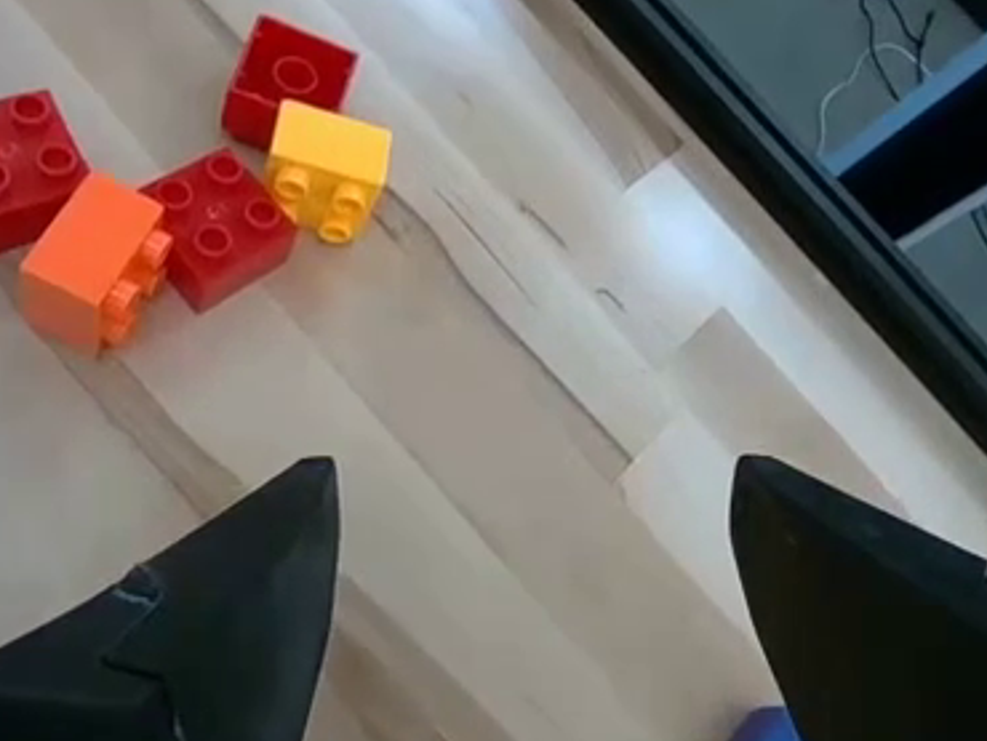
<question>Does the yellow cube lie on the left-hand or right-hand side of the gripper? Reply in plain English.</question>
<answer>The lateral correction needed for the yellow cube is to the left.</answer>
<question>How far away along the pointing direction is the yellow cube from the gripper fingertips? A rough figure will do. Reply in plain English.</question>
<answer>The forward offset of the yellow cube from the gripper's fingertips along the gripper's pointing direction is 6 inches.</answer>
